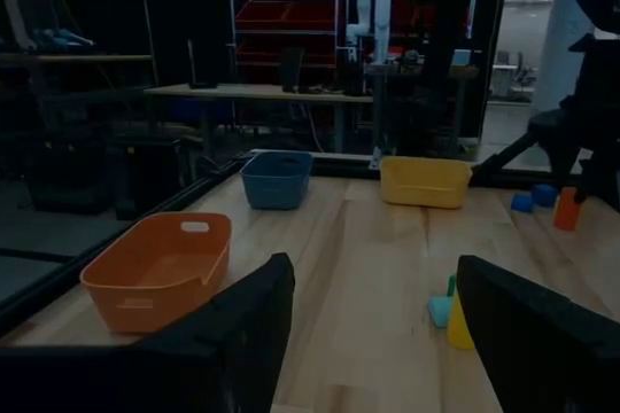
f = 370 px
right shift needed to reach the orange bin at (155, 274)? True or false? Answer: False
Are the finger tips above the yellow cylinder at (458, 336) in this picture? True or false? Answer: True
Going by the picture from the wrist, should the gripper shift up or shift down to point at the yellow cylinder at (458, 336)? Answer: Down
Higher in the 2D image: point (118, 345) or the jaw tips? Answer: The jaw tips
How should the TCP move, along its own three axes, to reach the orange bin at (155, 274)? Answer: 227 mm to the left, 153 mm down, 267 mm forward
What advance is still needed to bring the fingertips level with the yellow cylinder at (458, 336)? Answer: About 172 mm
